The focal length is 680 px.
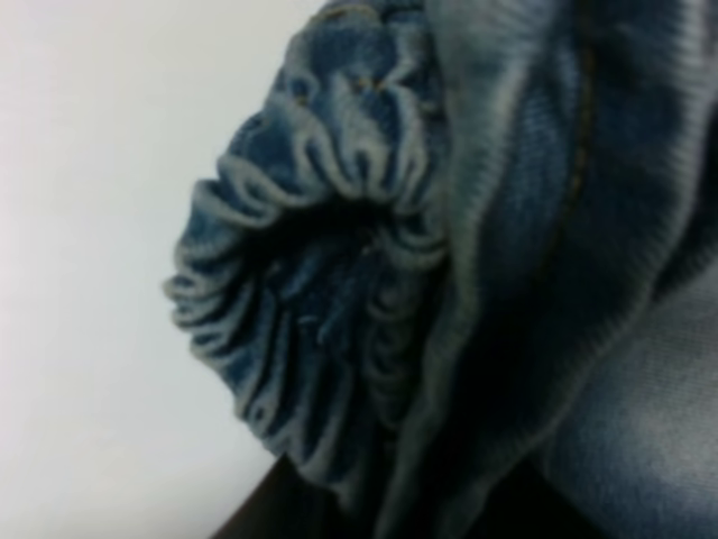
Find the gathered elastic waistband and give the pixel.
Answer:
(327,314)

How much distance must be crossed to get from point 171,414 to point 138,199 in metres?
0.044

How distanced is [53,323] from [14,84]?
1.79 inches

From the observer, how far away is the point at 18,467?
0.428ft

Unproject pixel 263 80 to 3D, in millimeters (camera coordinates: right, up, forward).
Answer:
(-21, 40, 147)

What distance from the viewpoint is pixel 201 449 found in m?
0.141

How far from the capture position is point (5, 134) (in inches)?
5.08

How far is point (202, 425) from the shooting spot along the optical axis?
141 mm

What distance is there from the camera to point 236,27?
0.144m

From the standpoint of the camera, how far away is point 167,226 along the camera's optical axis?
0.140 metres

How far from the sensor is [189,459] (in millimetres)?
140

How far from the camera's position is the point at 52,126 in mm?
132

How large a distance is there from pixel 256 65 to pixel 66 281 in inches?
2.30

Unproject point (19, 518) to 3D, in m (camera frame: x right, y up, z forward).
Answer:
(-0.065, -0.047, 0.130)
